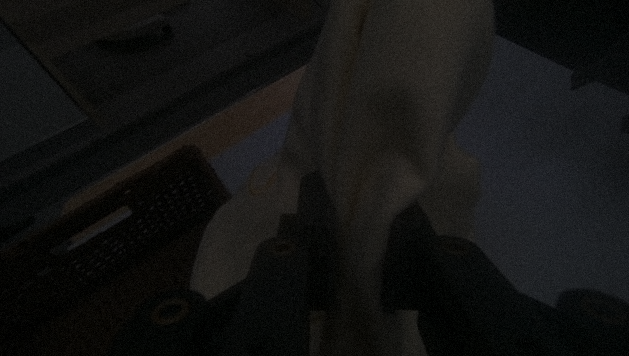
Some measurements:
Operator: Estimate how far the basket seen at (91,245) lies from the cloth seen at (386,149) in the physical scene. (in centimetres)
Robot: That's roughly 37.9 centimetres.
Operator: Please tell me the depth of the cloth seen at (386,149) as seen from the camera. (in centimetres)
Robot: It's roughly 8.0 centimetres from the lens.
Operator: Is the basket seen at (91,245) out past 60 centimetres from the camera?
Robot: no
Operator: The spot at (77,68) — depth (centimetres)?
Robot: The spot at (77,68) sits about 161.7 centimetres away.
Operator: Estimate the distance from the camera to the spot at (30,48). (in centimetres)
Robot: Close to 107.3 centimetres.
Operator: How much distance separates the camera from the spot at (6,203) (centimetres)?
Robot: Looks like 120.3 centimetres.
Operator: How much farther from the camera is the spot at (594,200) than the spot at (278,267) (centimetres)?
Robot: Just about 35.9 centimetres.
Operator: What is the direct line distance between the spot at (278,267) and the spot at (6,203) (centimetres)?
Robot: I get 162.0 centimetres.
